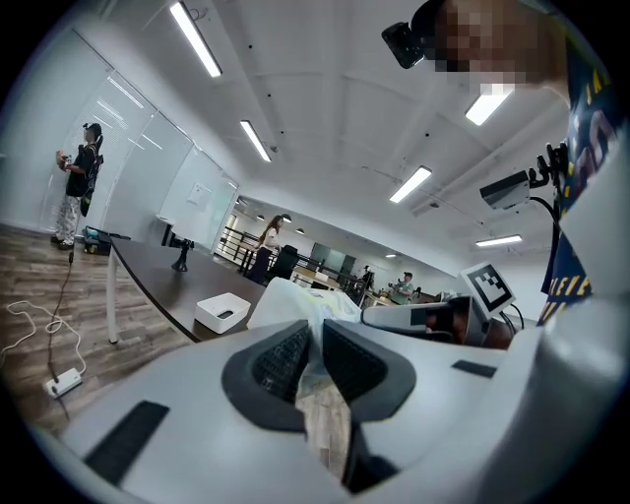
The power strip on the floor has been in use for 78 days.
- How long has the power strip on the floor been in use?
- It has been in use for 78 days.
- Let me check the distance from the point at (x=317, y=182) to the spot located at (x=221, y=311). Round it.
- The distance is about 4.1m.
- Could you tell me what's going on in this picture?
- It's a wide fisheye view from a gripper in a bright indoor workspace, with a dark table, a few people standing around, and a person close by on the right wearing a head-mounted device.
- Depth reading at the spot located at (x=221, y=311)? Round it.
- Somewhere near 0.5m.
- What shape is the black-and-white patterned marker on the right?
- It is square.
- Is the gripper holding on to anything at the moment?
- It doesn't appear to be gripping any object, though some pale fabric lies just beyond its dark fingertips.
